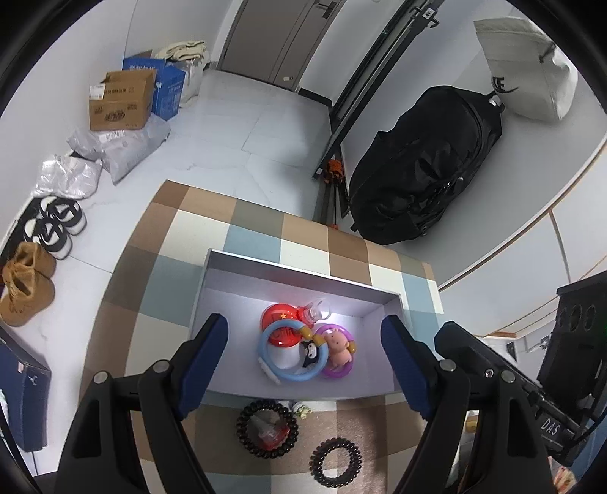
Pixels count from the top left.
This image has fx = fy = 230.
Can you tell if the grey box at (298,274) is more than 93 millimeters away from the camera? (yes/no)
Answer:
yes
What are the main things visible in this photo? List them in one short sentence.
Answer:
There is an open box of small colourful items, two dark beaded rings, a checked cloth, a black backpack, shoes, cardboard boxes, plastic bags, a door and a black gripper.
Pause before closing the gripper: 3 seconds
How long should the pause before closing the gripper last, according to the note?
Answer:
The pause should last 3 seconds.
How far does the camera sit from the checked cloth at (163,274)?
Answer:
It's about 189 millimeters away.
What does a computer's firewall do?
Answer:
A firewall monitors network traffic and blocks connections that its rules don't allow.
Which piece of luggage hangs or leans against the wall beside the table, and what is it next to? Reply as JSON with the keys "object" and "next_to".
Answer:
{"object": "black backpack", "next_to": "wall"}
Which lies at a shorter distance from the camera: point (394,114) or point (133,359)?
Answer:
Point (133,359) is the nearer one.
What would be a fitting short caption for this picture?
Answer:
Gripper above an open box of trinkets
